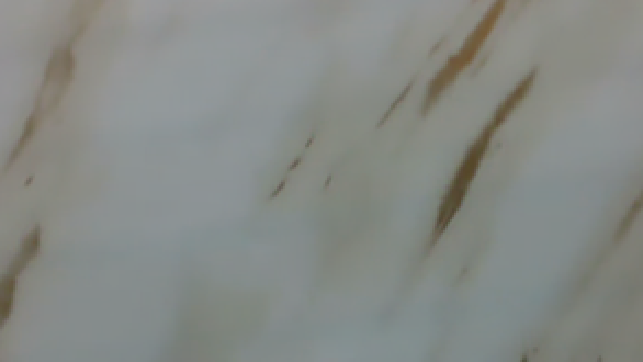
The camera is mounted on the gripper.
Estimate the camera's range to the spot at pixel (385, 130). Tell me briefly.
The camera is separated from the spot at pixel (385, 130) by 14.6 inches.
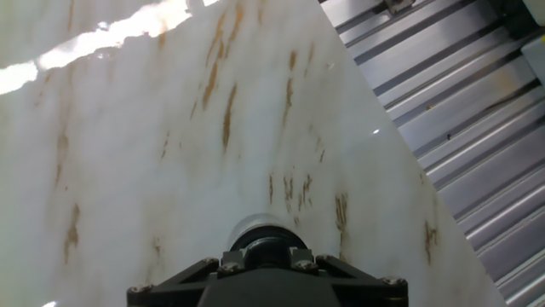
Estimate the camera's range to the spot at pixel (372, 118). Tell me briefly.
The camera is separated from the spot at pixel (372, 118) by 16.2 inches.
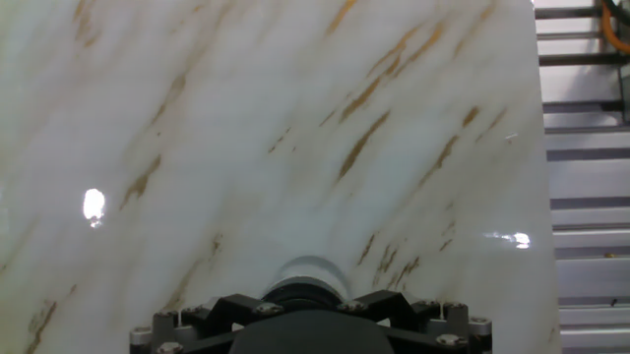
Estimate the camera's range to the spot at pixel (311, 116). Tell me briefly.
The camera is separated from the spot at pixel (311, 116) by 14.7 inches.
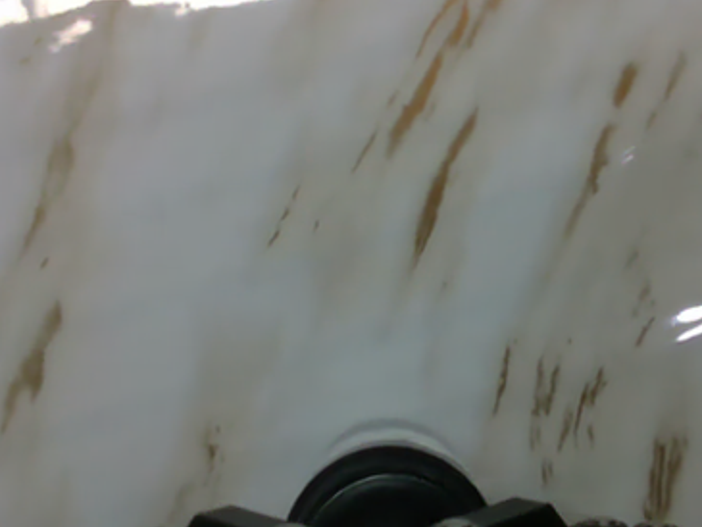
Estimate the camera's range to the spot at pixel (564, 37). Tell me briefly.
The camera is separated from the spot at pixel (564, 37) by 14.9 inches.
